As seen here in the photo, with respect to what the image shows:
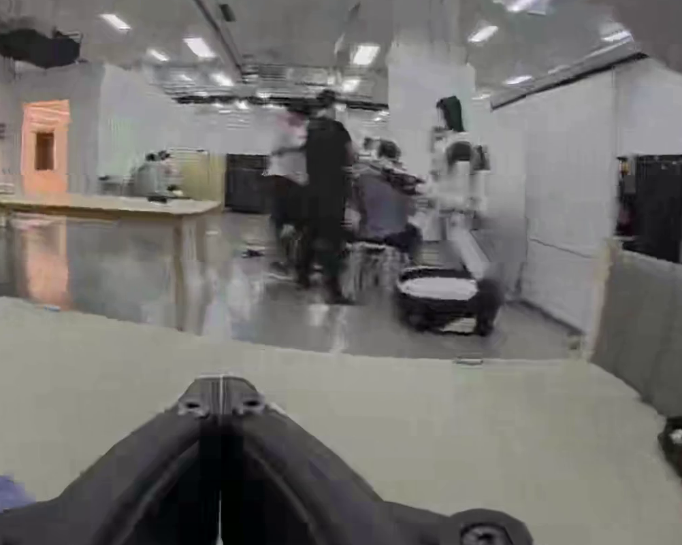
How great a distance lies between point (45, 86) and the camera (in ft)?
17.158

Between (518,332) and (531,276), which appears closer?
(518,332)

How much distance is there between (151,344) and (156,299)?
1906mm

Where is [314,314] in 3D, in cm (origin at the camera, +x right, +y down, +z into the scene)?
(-18.6, 29.7, 278.0)

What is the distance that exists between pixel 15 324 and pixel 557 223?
11.170 ft

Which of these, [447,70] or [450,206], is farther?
[447,70]

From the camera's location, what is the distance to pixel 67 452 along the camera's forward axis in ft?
1.593

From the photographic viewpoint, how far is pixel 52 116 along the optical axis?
5.414 metres

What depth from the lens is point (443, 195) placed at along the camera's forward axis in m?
2.371

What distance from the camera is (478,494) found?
22.80 inches

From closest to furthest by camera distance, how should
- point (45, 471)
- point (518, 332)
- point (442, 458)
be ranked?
1. point (45, 471)
2. point (442, 458)
3. point (518, 332)

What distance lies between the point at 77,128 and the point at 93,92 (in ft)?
2.469

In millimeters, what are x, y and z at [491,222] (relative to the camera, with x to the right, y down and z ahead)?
(1587, -466, 3891)

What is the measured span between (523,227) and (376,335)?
1.803m

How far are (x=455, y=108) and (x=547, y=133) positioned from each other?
1.062 meters

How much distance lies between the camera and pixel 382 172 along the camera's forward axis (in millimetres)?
2856

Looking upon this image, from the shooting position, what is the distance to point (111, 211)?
1636 mm

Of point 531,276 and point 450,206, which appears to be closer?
point 450,206

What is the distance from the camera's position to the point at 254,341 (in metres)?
2.185

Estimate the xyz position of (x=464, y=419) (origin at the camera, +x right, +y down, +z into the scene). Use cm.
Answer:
(28.7, 32.3, 81.8)

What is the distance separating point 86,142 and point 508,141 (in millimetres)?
6657

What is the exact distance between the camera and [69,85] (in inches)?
208.97

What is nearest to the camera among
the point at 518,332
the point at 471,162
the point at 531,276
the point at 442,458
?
the point at 442,458
